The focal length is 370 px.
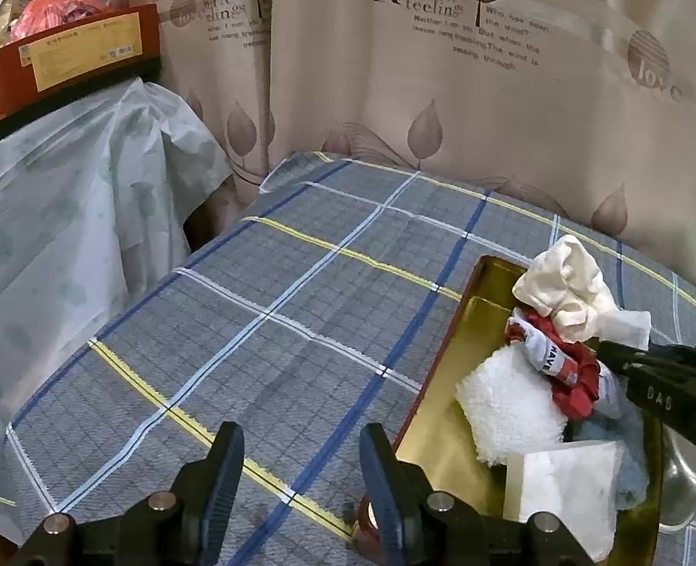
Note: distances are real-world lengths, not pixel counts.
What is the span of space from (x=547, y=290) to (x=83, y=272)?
71.0 cm

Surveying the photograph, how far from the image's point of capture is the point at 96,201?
0.546m

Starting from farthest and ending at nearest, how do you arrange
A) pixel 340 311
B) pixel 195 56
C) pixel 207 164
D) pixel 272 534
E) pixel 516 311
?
pixel 207 164
pixel 195 56
pixel 340 311
pixel 516 311
pixel 272 534

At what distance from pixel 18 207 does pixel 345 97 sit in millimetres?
570

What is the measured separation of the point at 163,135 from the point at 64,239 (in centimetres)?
29.0

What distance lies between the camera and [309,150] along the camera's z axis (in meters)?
0.558

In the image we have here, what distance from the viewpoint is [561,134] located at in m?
0.386

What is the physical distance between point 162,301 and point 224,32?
0.388 m

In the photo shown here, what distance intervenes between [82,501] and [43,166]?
580 mm

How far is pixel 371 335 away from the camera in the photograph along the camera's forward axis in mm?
278

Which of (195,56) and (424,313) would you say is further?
(195,56)

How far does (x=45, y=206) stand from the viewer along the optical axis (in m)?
0.470

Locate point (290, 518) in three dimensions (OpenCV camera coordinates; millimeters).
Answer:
(-28, 127, 166)

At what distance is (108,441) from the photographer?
0.608ft

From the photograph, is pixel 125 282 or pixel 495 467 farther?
pixel 125 282

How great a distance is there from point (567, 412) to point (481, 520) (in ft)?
0.458

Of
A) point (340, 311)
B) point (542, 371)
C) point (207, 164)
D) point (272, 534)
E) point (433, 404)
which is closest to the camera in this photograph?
point (272, 534)

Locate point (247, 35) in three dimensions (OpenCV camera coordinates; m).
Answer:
(-0.123, -0.350, 0.409)

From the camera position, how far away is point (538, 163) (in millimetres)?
430

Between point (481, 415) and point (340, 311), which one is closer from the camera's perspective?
point (481, 415)

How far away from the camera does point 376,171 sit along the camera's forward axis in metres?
0.514

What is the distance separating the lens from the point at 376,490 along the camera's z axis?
8.8 cm

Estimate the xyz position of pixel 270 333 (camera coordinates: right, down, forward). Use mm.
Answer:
(-59, 38, 271)
